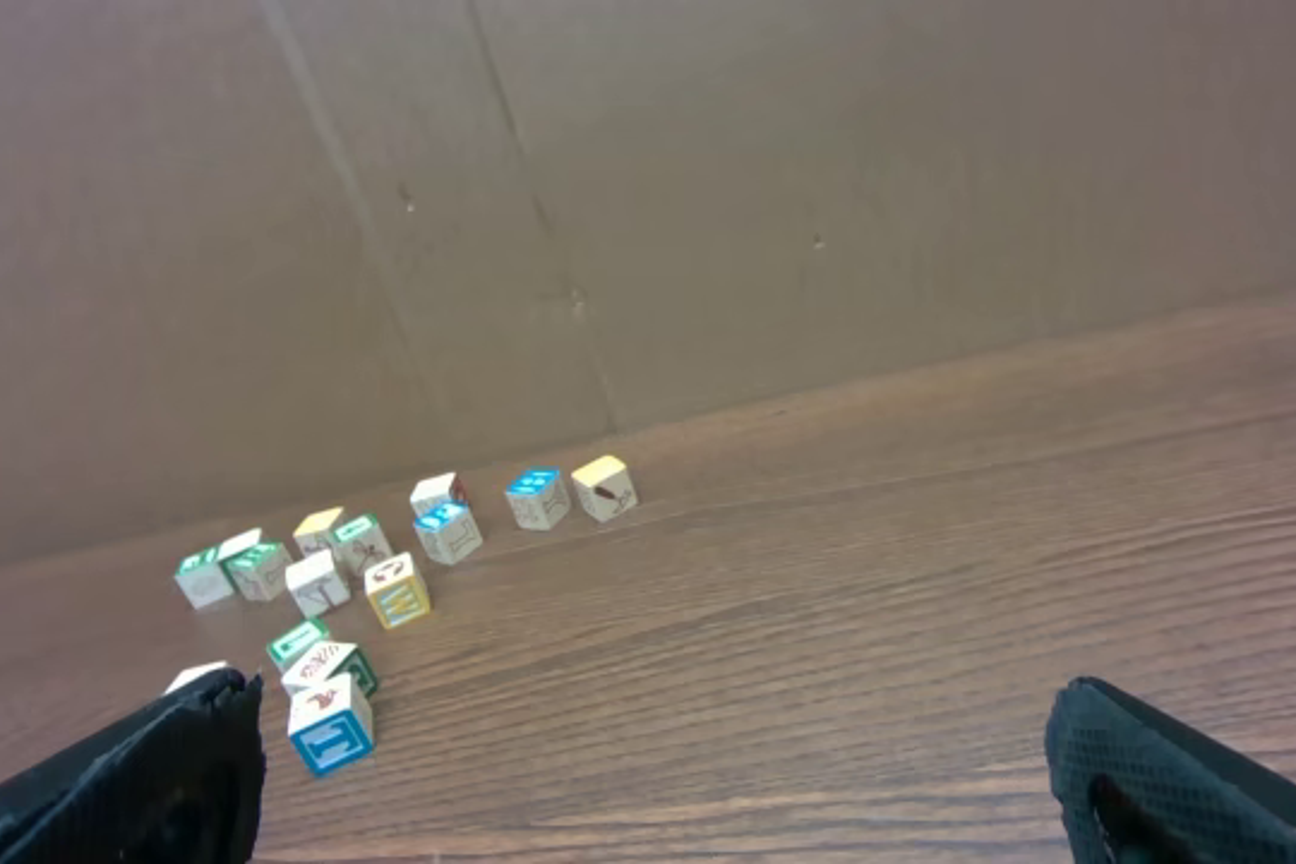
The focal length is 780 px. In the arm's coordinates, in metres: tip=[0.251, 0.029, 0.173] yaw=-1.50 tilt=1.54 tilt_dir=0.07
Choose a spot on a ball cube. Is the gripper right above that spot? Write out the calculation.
Ball cube: at (536, 493)
Going straight down, the gripper lands: below the image
Error right in the image: about -0.146 m
Error up in the image: about 0.384 m
Image right, in the arm's axes = (cos(yaw), sin(yaw)) = (cos(-1.50), sin(-1.50)) = (0.071, -0.997)
Image up, in the arm's axes = (-sin(yaw), cos(yaw)) = (0.997, 0.071)
Move = error right * image right + error up * image up = -0.146 * (0.071, -0.997) + 0.384 * (0.997, 0.071) = (0.372, 0.173) m
Goal = tip + move = (0.251, 0.029) + (0.372, 0.173) = (0.623, 0.202) m
Length of the move = sqrt(0.372^2 + 0.173^2) = 0.410 m
Lined up (within 0.02 m)? 0.410 >= 0.02, so no
